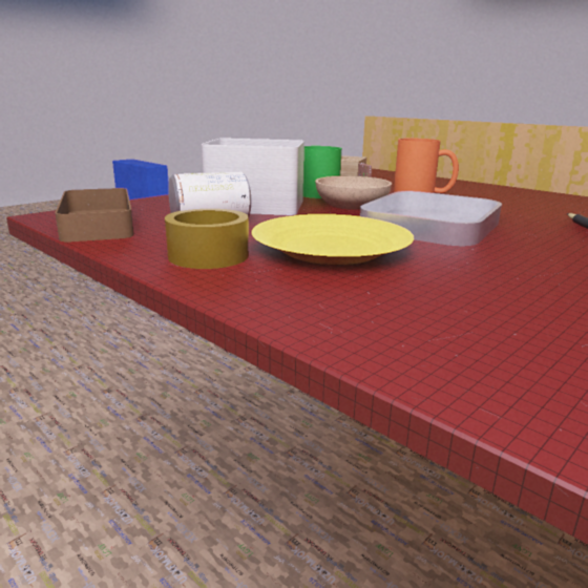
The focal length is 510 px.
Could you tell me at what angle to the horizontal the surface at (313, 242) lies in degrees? 0
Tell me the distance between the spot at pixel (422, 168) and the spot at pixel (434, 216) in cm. 12
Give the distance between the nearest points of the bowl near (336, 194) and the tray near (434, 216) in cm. 1
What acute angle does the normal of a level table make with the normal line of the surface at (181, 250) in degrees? 90
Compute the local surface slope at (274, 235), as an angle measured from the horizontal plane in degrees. 27
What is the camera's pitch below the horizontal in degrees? 21
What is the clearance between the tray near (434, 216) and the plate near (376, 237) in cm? 1
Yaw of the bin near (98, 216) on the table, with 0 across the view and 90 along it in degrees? 71
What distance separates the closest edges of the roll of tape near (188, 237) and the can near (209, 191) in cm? 8
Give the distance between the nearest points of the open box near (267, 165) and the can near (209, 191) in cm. 2
